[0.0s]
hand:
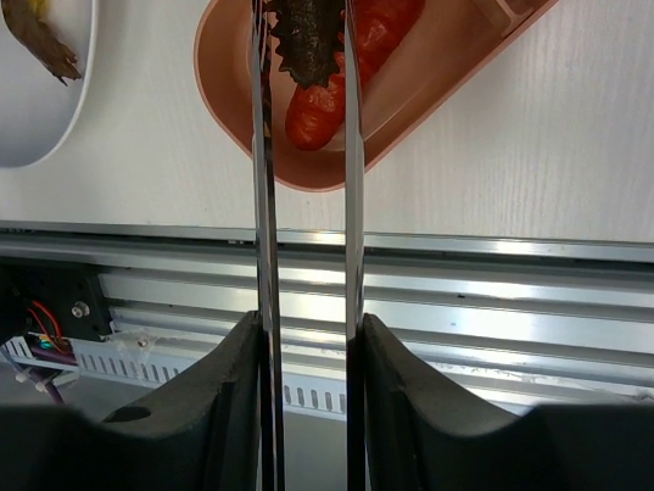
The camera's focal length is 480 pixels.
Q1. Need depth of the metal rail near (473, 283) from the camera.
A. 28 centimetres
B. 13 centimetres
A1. A

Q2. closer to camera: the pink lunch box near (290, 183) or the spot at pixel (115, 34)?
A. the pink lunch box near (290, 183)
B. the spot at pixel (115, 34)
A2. A

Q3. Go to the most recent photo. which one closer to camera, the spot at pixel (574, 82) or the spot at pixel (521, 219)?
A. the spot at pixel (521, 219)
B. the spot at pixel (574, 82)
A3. B

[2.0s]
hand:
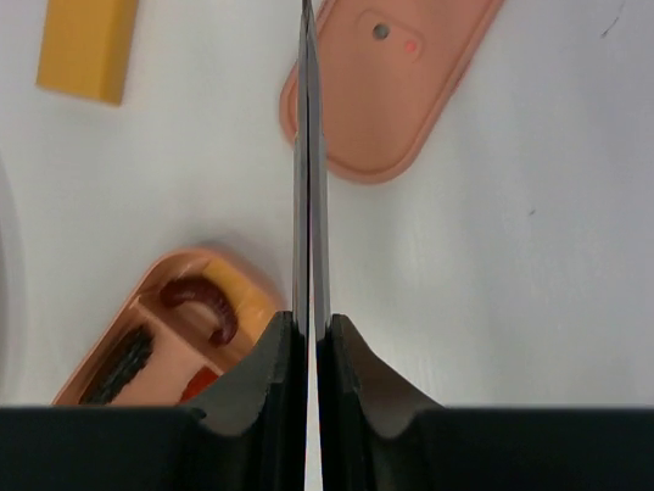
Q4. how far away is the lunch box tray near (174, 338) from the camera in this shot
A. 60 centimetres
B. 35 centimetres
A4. B

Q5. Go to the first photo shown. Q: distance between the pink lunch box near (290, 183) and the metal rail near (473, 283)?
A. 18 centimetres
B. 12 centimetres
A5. B

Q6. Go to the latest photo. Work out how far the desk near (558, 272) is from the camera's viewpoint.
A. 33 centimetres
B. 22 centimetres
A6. A

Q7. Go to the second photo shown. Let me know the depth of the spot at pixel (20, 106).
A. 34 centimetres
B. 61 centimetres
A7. A

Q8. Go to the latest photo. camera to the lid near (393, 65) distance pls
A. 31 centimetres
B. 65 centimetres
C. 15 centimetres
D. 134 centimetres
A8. A

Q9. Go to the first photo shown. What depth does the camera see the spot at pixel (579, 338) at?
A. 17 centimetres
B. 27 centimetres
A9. B

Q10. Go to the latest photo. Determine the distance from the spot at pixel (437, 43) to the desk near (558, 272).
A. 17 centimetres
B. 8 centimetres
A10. A

